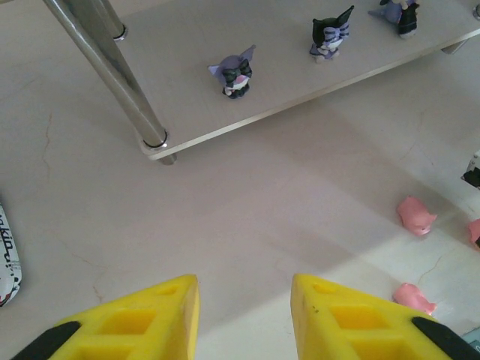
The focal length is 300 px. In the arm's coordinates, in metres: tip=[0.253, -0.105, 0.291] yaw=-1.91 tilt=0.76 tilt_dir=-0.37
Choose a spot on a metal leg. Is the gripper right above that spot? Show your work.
Metal leg: at (80, 16)
Where the gripper would land: (239, 279)
Offset right in the image ≈ -0.089 m
Offset up in the image ≈ 0.141 m
Image right, in the arm's axes = (cos(yaw), sin(yaw)) = (cos(-1.91), sin(-1.91)) = (-0.333, -0.943)
Image up, in the arm's axes = (-sin(yaw), cos(yaw)) = (0.943, -0.333)
Move = offset right × image right + offset up × image up = -0.089 × (-0.333, -0.943) + 0.141 × (0.943, -0.333) = (0.163, 0.037) m
New position = tip + move = (0.253, -0.105) + (0.163, 0.037) = (0.416, -0.068) m
Distance to move = √(0.163² + 0.037²) = 0.167 m
Lined up (within 0.02 m)? 0.167 ≥ 0.02, so no
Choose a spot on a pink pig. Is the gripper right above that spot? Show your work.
Pink pig: at (417, 220)
Where the gripper would land: (239, 279)
Offset right in the image ≈ 0.218 m
Offset up in the image ≈ 0.065 m
Image right, in the arm's axes = (cos(yaw), sin(yaw)) = (cos(-1.91), sin(-1.91)) = (-0.333, -0.943)
Image up, in the arm's axes = (-sin(yaw), cos(yaw)) = (0.943, -0.333)
Move = offset right × image right + offset up × image up = 0.218 × (-0.333, -0.943) + 0.065 × (0.943, -0.333) = (-0.011, -0.227) m
New position = tip + move = (0.253, -0.105) + (-0.011, -0.227) = (0.242, -0.332) m
Distance to move = √((-0.011)² + (-0.227)²) = 0.227 m
Lined up (within 0.02 m)? 0.227 ≥ 0.02, so no
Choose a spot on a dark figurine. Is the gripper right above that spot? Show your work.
Dark figurine: at (331, 31)
Where the gripper would land: (239, 279)
Offset right in the image ≈ 0.101 m
Offset up in the image ≈ 0.256 m
Image right, in the arm's axes = (cos(yaw), sin(yaw)) = (cos(-1.91), sin(-1.91)) = (-0.333, -0.943)
Image up, in the arm's axes = (-sin(yaw), cos(yaw)) = (0.943, -0.333)
Move = offset right × image right + offset up × image up = 0.101 × (-0.333, -0.943) + 0.256 × (0.943, -0.333) = (0.208, -0.180) m
New position = tip + move = (0.253, -0.105) + (0.208, -0.180) = (0.461, -0.285) m
Distance to move = √(0.208² + (-0.180)²) = 0.275 m
Lined up (within 0.02 m)? 0.275 ≥ 0.02, so no
